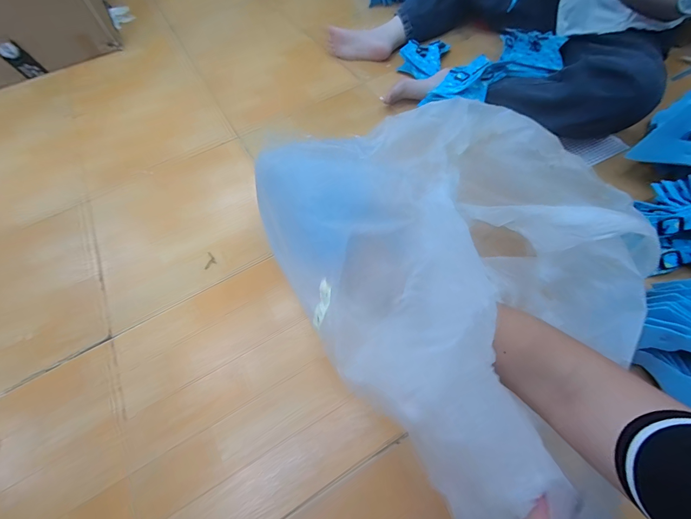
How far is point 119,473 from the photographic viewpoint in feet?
1.51

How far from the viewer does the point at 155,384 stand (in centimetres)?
52.7

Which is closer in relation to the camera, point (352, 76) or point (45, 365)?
point (45, 365)

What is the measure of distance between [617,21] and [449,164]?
0.74 metres

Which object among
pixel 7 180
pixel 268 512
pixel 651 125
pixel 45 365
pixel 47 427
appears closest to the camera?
pixel 268 512

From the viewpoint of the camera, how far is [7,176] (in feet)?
2.70

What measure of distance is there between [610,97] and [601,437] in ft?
2.09

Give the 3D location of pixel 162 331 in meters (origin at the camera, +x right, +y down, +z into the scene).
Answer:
(-0.341, 0.134, 0.571)

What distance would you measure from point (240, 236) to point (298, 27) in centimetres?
96.1

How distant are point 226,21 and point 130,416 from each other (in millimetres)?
1429

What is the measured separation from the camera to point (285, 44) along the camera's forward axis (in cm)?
105.6

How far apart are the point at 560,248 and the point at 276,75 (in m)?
0.91

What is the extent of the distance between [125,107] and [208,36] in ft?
1.59

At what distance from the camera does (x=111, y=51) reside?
44.07 inches

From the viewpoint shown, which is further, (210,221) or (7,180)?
(7,180)

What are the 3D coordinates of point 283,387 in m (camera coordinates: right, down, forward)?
(-0.102, 0.210, 0.507)

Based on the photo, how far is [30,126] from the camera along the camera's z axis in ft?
3.01

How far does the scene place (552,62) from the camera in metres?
0.78

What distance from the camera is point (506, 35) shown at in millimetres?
843

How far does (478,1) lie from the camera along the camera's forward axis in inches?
39.50

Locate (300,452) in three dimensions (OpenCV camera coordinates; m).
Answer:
(-0.068, 0.287, 0.457)

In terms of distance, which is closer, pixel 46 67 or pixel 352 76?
pixel 352 76

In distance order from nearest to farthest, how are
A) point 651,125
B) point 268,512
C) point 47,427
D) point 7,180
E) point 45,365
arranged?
1. point 268,512
2. point 47,427
3. point 45,365
4. point 651,125
5. point 7,180
